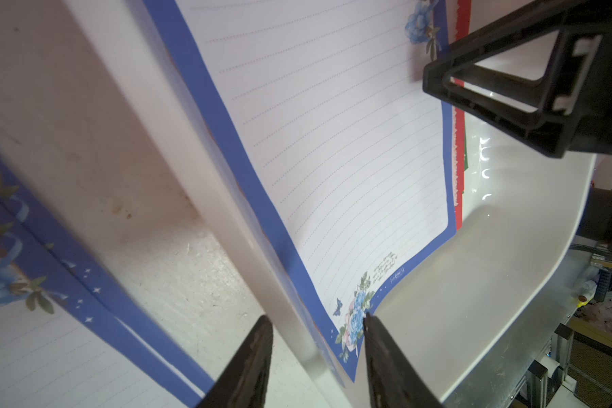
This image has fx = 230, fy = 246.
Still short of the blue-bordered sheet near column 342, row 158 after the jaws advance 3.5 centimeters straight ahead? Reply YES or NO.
YES
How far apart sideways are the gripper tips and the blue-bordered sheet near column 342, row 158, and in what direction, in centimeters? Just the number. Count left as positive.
-1.6
